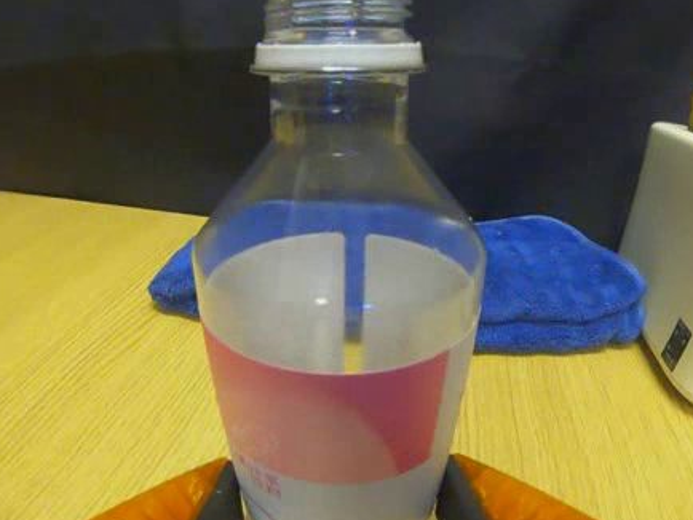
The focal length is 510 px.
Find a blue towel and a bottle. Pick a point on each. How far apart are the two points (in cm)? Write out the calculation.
Blue towel: pixel (562, 291), depth: about 30.6 cm
Bottle: pixel (336, 251), depth: about 8.5 cm
Difference in the image plane: about 15.0 cm
Depth difference = 30.6 - 8.5 = 22.1 cm
Straight-line distance = sqrt(difference in the image plane^2 + depth difference^2) = sqrt(15.0^2 + 22.1^2) = 26.7 cm
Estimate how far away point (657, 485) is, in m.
0.180
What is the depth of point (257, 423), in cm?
9.3
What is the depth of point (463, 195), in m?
0.463
